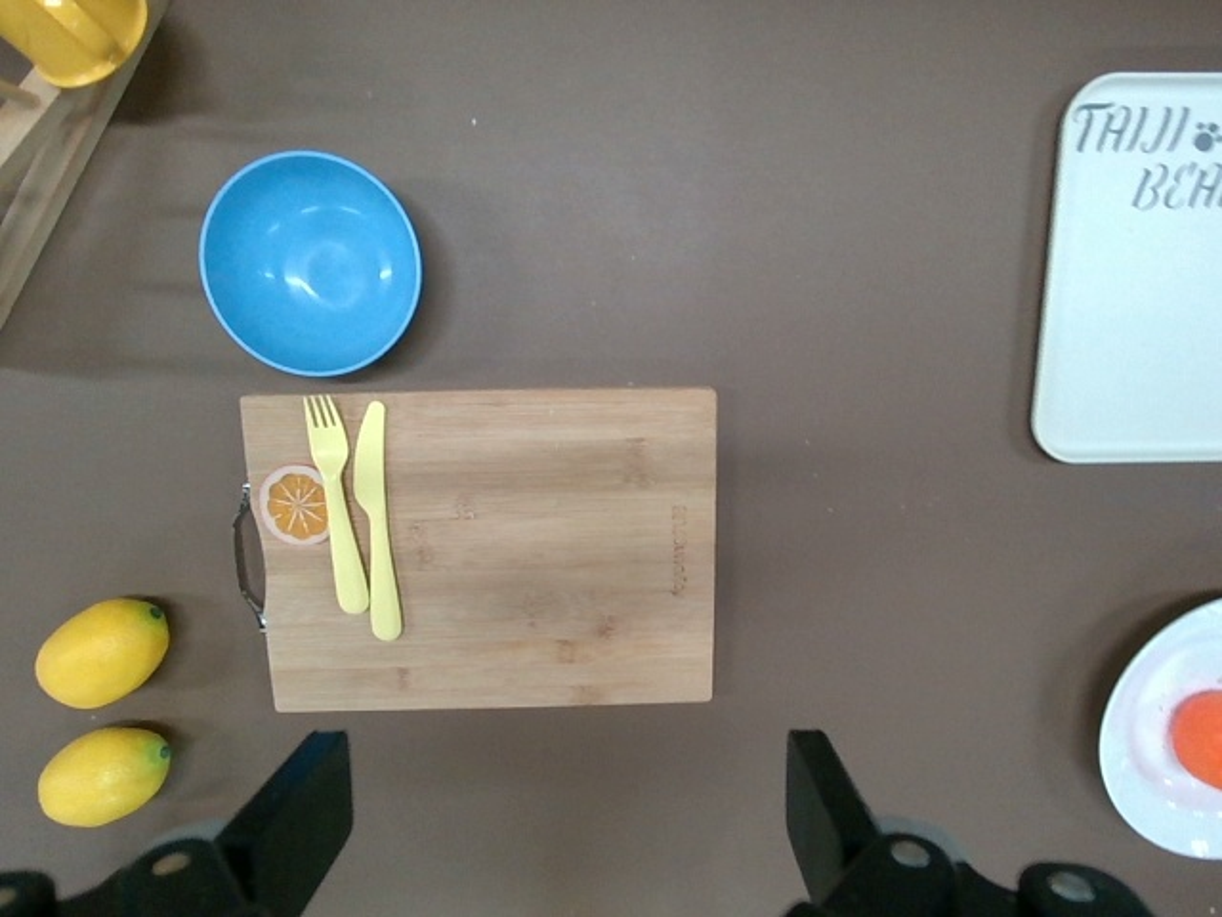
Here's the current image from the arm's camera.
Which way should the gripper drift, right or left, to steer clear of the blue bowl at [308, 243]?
right
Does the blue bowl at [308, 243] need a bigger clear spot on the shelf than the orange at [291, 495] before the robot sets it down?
yes
